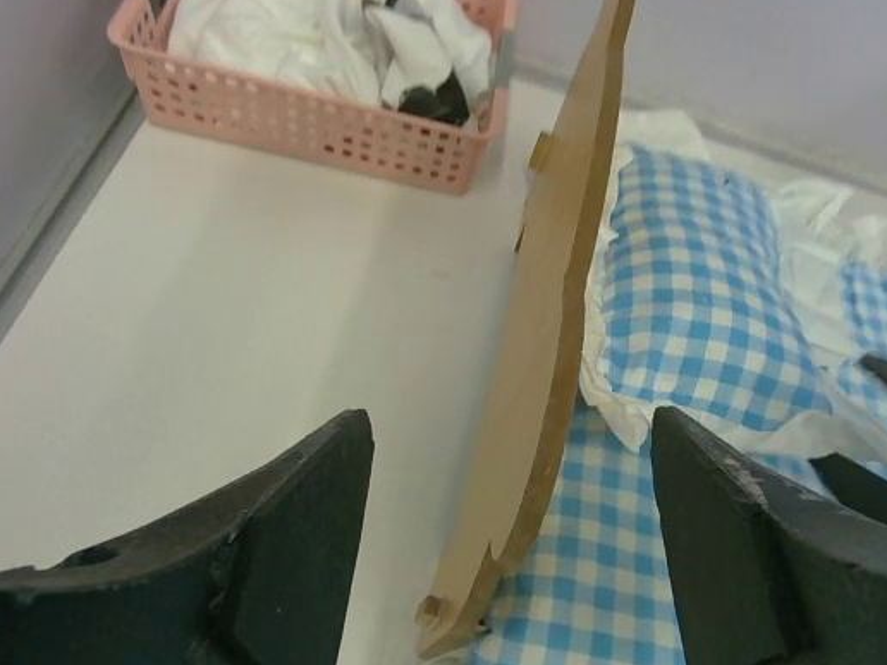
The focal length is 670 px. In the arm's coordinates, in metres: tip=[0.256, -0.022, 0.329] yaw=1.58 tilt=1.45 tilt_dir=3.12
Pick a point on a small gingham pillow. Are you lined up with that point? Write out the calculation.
Small gingham pillow: at (693, 329)
Spot straight below the gripper: (380, 635)
Gap right in the image ≈ 0.129 m
Gap up in the image ≈ 0.123 m
Image right, in the arm's axes = (cos(yaw), sin(yaw)) = (cos(1.58), sin(1.58)) = (-0.009, 1.000)
Image up, in the arm's axes = (-sin(yaw), cos(yaw)) = (-1.000, -0.009)
Move = gap right × image right + gap up × image up = 0.129 × (-0.009, 1.000) + 0.123 × (-1.000, -0.009) = (-0.124, 0.128) m
Goal = tip + move = (0.256, -0.022) + (-0.124, 0.128) = (0.132, 0.106) m
Distance to move = √((-0.124)² + 0.128²) = 0.178 m
Lined up (within 0.02 m)? 0.178 ≥ 0.02, so no
